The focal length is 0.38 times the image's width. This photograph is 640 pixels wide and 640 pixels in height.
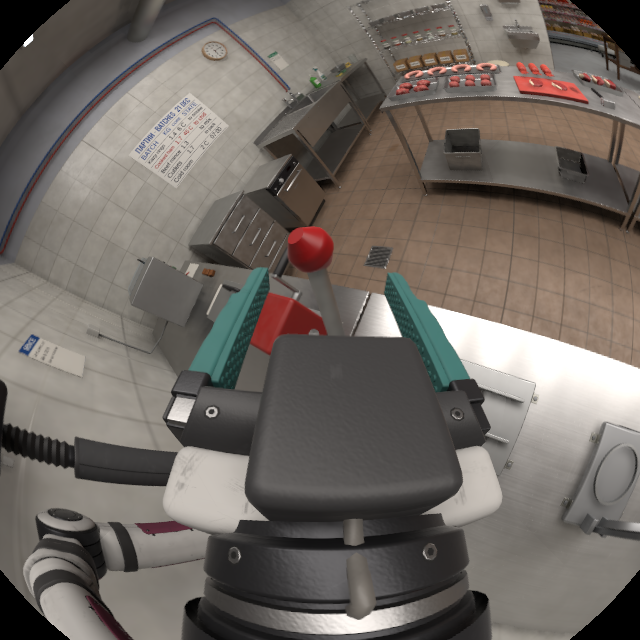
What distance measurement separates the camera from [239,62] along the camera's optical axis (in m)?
1.546

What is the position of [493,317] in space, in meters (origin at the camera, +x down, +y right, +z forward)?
(-0.015, 1.038, 1.209)

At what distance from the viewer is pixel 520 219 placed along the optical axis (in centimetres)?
123.9

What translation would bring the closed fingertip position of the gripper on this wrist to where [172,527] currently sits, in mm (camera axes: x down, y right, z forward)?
(263, -173, 3)

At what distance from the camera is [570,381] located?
31.6cm

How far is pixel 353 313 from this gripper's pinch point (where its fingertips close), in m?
0.549

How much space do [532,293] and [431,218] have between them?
96.8 cm

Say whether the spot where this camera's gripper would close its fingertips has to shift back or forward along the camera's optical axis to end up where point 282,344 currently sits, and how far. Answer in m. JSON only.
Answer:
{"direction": "back", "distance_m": 0.118}

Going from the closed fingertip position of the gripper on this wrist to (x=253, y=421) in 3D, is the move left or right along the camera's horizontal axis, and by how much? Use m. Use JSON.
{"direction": "left", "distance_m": 0.022}

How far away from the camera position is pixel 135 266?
5.503 feet

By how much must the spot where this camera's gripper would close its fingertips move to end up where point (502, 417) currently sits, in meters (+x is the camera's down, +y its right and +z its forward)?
(0.229, 0.371, 0.212)

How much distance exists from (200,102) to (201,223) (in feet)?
4.360

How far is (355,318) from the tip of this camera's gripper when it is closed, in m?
0.541

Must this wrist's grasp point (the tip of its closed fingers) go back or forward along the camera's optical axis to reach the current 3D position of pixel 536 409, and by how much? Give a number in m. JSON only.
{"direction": "forward", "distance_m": 0.183}

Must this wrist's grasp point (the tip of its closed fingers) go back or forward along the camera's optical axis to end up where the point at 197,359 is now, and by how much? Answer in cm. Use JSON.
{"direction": "back", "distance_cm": 8.0}

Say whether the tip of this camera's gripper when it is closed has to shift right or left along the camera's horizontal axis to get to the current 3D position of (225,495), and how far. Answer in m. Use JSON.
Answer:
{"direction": "left", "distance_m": 0.025}

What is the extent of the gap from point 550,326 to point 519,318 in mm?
215

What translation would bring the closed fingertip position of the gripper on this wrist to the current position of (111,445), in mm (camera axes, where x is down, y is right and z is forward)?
(181, -260, 27)

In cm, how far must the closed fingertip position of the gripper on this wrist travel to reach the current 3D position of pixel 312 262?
1.7

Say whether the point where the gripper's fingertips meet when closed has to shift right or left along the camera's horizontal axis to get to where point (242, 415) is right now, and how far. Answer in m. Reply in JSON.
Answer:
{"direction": "left", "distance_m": 0.025}
